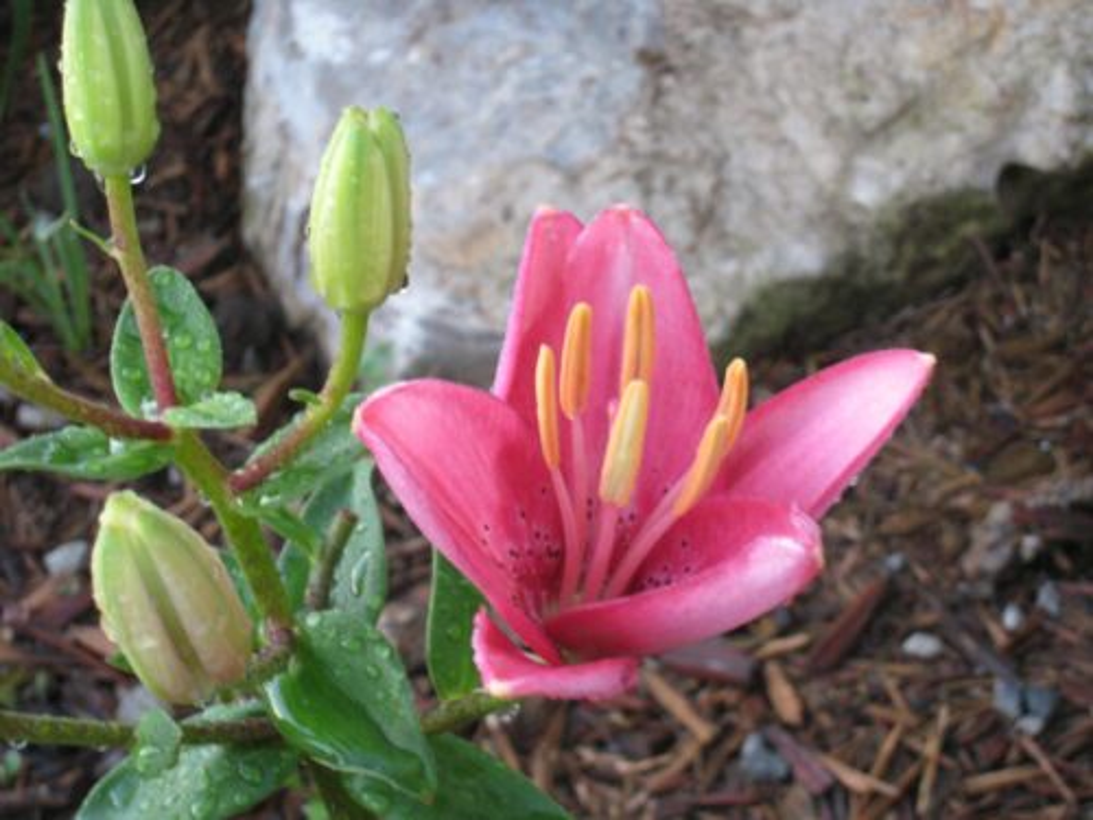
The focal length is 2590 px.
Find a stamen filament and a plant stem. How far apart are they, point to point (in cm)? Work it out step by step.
Stamen filament: pixel (694, 475), depth ≈ 53.2 cm
Plant stem: pixel (189, 440), depth ≈ 53.8 cm
Difference in the image plane ≈ 10.5 cm
Depth difference = 53.8 - 53.2 = 0.6 cm
Total distance = sqrt(difference in the image plane^2 + depth difference^2) = sqrt(10.5^2 + 0.6^2) = 10.5 cm
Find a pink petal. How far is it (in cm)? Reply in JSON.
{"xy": [471, 490], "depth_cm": 53.7}
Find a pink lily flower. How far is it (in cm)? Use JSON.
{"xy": [621, 464], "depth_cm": 53.3}
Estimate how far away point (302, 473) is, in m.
0.557
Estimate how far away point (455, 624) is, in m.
0.625
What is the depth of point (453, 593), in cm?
62.8
